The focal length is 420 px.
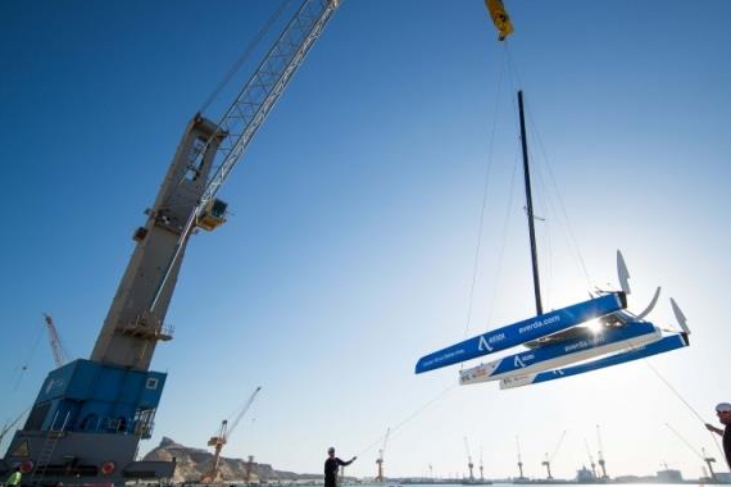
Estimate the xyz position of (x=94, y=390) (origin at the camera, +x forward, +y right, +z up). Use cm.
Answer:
(3686, -2156, -1172)

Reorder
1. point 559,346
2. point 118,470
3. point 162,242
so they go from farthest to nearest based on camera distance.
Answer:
point 162,242
point 118,470
point 559,346

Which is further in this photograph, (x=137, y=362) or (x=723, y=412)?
(x=137, y=362)

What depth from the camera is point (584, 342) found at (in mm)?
13018

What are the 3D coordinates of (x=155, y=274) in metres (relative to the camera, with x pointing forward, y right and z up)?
(41.91, -19.32, -2.80)

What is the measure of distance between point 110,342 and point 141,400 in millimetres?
5680

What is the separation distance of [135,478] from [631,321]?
40.4 metres

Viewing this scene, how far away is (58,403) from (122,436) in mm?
5526

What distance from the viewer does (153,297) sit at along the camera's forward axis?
135ft

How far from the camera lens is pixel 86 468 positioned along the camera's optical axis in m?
34.5

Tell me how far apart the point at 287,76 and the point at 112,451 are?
3784 centimetres

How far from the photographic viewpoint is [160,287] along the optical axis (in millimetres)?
41981

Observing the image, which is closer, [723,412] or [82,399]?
[723,412]

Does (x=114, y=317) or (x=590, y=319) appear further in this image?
(x=114, y=317)

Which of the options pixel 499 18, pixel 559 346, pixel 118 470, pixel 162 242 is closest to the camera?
pixel 559 346

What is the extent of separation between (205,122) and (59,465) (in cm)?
3346

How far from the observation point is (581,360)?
13583 mm

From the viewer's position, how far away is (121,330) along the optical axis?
39378 millimetres

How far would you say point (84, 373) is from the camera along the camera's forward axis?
121ft

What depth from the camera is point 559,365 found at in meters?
14.2

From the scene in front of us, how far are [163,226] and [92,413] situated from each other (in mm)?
16898

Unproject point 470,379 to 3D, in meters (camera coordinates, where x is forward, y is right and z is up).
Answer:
(16.46, 4.19, -5.29)

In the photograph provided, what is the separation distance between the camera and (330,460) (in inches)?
530
